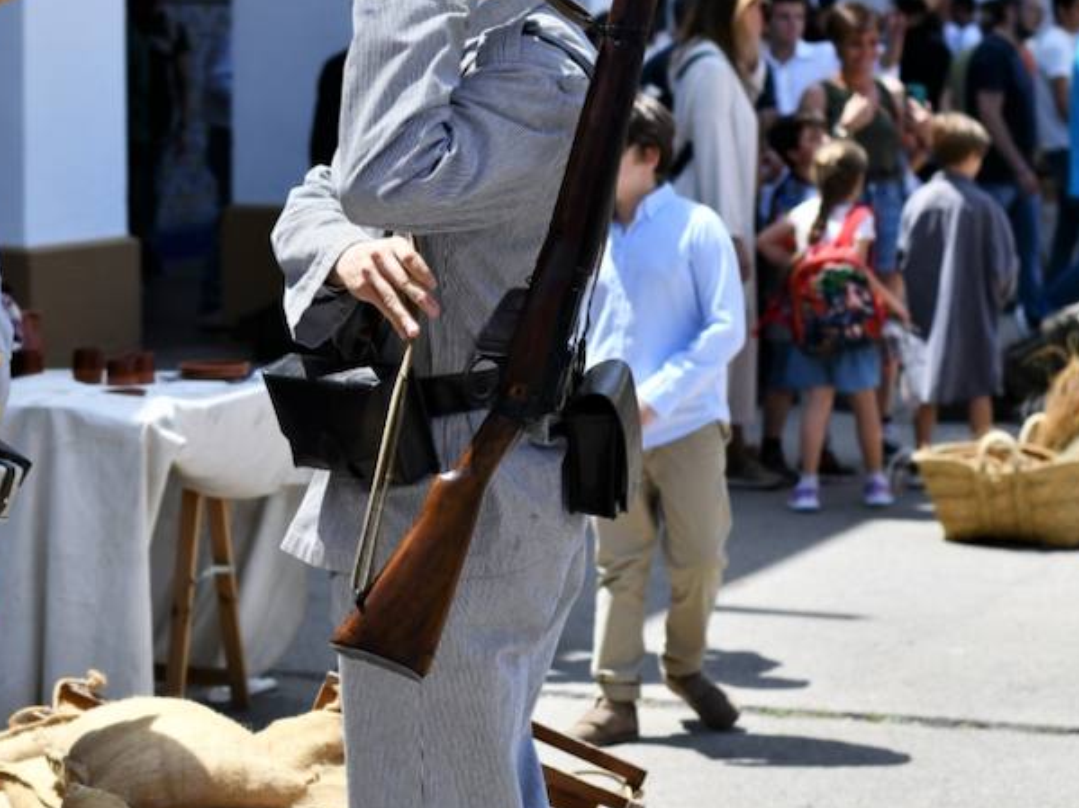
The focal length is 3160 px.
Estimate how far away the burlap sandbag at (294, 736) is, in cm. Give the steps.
Opposite edges: (256, 740), (342, 722)
True size ≈ 15.3 cm
Size in the image = √((342 − 256)² + (740 − 722)²) = 88 px
Depth = focal length × true size ÷ size in the image = 3160 × 15.3 ÷ 88 = 549.4 cm
